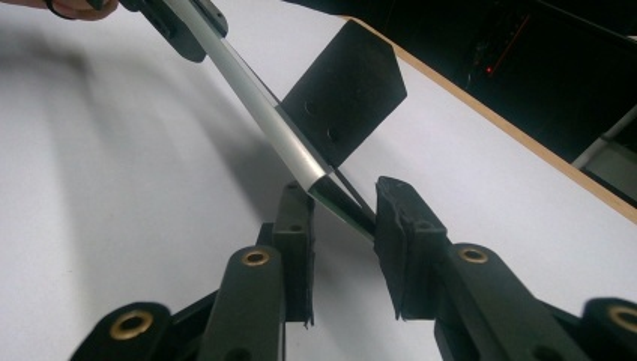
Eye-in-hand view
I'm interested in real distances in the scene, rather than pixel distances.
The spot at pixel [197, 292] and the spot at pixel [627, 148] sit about 69.5 inches from each other.
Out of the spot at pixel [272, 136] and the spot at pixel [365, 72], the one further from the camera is the spot at pixel [365, 72].
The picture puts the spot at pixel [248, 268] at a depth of 2.6 inches.
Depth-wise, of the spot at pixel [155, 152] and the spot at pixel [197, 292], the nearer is the spot at pixel [197, 292].
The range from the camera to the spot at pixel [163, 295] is 6.1 inches.
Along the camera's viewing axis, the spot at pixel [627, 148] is 52.0 inches out.
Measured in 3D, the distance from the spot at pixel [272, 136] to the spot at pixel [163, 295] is 4.3 inches.
